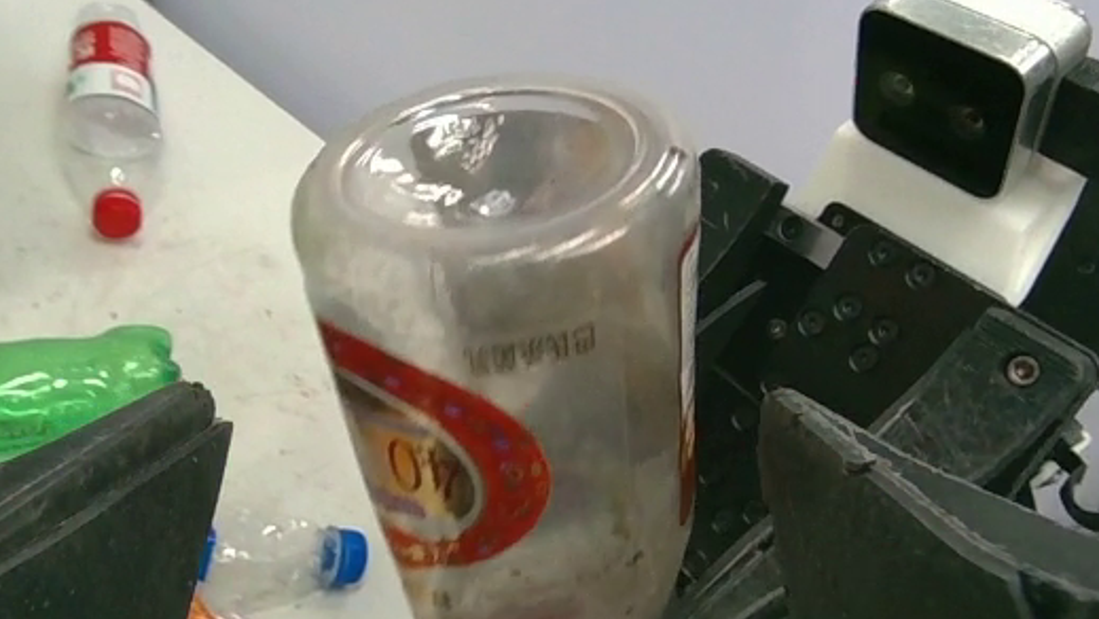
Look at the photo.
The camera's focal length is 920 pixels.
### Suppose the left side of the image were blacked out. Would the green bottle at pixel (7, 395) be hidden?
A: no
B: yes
B

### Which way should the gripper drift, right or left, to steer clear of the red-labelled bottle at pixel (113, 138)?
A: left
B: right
B

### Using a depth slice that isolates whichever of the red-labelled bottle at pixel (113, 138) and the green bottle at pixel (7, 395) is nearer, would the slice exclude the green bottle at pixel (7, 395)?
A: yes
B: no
B

